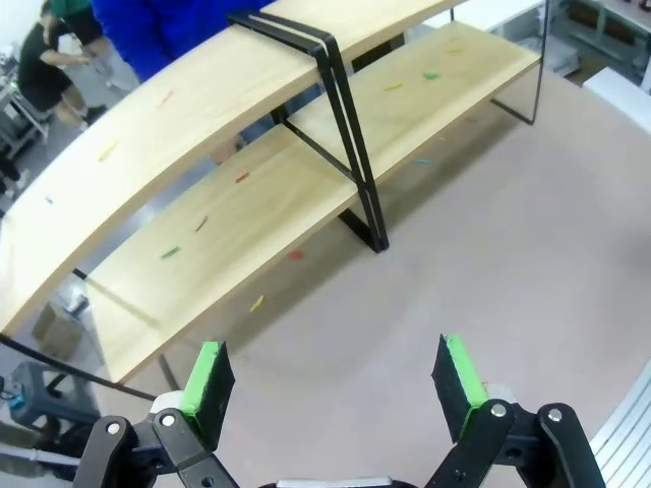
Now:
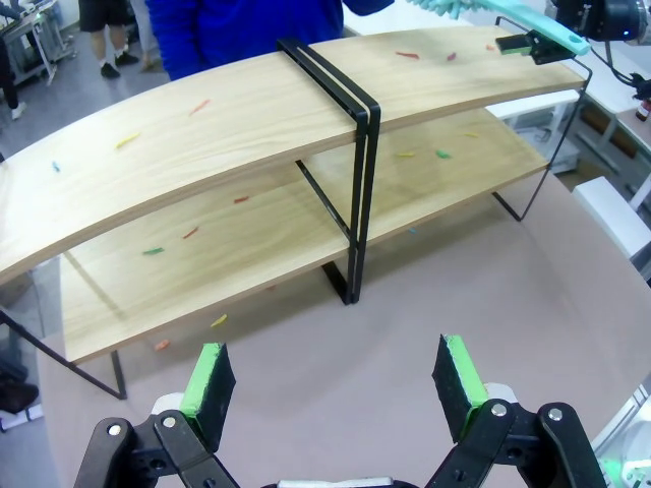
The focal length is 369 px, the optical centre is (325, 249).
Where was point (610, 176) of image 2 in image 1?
[615, 66]
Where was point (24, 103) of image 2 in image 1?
[27, 170]
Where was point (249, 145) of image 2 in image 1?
[217, 114]
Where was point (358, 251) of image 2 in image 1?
[369, 192]
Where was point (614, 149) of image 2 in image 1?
[612, 41]
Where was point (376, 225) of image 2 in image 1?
[381, 161]
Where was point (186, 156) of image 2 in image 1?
[161, 144]
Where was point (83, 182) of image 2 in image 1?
[75, 202]
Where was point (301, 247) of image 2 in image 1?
[311, 204]
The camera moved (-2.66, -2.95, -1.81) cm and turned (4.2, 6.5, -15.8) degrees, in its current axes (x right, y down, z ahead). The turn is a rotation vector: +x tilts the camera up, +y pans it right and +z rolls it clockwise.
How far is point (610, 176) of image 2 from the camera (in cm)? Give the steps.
In image 1: (615, 66)
Lens distortion: too large to triangulate
Estimated depth ≈ 197.3 cm
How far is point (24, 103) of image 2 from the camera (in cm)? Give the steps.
In image 1: (27, 170)
Lens distortion: too large to triangulate
Estimated depth ≈ 245.8 cm
